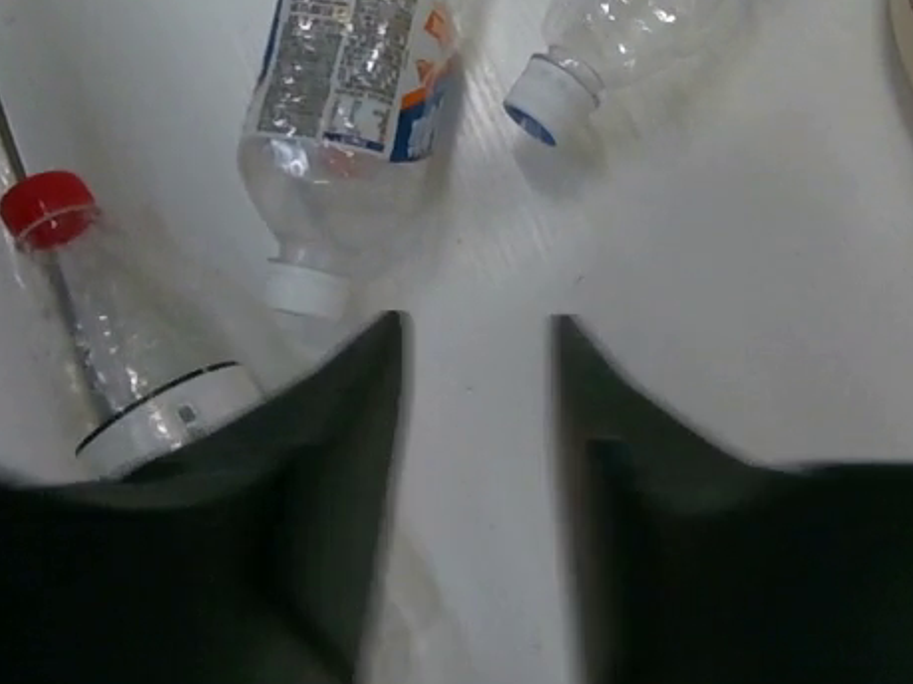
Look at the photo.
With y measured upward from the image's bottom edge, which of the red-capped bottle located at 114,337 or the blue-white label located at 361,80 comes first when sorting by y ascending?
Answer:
The red-capped bottle
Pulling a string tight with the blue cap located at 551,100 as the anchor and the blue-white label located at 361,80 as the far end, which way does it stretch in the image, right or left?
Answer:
Left
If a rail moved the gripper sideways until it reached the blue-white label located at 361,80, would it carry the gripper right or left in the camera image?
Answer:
Left
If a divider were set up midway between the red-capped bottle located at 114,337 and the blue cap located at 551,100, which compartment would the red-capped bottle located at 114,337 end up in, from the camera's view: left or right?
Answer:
Left
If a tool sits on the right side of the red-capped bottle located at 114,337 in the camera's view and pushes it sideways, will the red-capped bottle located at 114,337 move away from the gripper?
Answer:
Yes
